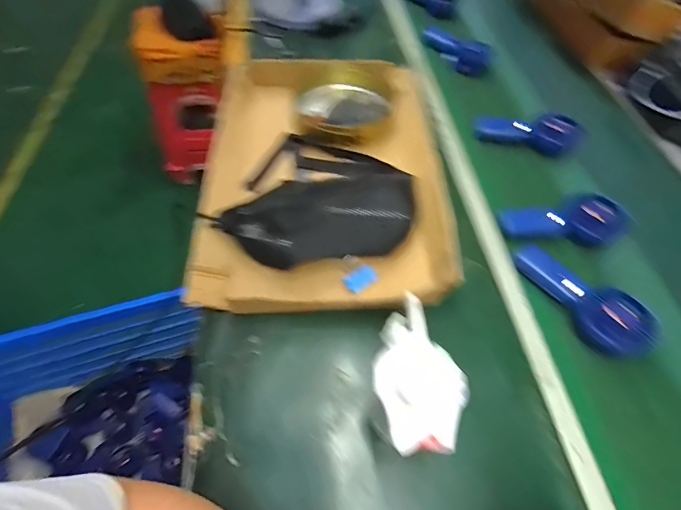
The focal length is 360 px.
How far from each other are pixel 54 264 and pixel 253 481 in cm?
183.5

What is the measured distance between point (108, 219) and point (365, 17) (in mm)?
1553

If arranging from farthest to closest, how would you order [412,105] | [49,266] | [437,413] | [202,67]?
1. [49,266]
2. [202,67]
3. [412,105]
4. [437,413]

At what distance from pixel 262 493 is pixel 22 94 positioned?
2.139m

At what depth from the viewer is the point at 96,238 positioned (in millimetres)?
1770

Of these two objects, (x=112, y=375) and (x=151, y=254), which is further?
(x=151, y=254)

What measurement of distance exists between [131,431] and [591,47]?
1515 mm

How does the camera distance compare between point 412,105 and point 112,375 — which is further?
point 112,375

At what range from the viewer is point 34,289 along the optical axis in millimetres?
1695

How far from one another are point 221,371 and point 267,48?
2.343 ft

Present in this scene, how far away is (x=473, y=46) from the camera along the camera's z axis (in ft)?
2.641

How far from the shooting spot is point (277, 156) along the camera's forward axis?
623 mm

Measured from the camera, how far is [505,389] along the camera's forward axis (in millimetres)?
443

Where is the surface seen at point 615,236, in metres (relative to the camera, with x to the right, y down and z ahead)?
(0.407, -0.028, 0.532)

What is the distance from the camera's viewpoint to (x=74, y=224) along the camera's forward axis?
171.4 cm

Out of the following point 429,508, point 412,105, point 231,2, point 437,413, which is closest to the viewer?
point 437,413

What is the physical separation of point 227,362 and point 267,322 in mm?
69

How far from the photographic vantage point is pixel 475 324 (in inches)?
18.92

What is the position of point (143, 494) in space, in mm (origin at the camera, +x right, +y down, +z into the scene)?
(-175, 214, 321)

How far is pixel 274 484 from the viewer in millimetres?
386

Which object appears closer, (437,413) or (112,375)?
(437,413)

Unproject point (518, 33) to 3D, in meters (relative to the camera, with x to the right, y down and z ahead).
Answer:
(0.450, -0.561, 0.910)

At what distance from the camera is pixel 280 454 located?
39.4 cm
